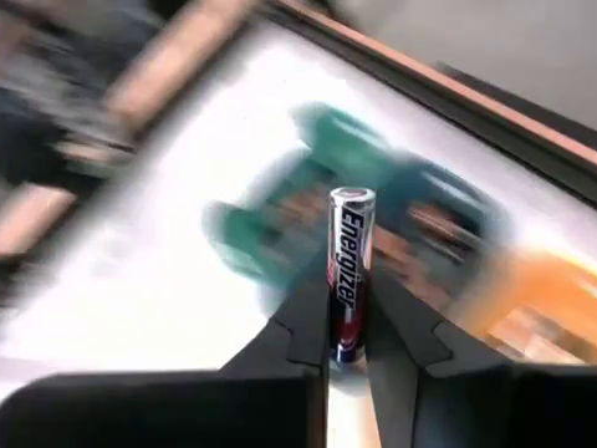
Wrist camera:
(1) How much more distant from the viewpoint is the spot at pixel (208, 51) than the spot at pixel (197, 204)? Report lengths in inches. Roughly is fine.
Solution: 5 in.
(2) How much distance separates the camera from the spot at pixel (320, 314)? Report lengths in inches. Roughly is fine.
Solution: 3 in.
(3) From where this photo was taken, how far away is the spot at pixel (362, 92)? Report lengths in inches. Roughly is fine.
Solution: 17 in.
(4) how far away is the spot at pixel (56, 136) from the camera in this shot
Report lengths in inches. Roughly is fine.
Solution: 21 in.
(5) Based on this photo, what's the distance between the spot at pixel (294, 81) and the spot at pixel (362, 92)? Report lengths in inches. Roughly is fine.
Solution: 4 in.
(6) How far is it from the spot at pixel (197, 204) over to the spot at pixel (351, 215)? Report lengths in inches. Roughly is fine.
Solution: 17 in.
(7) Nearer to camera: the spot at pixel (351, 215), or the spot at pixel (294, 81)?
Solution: The spot at pixel (351, 215).
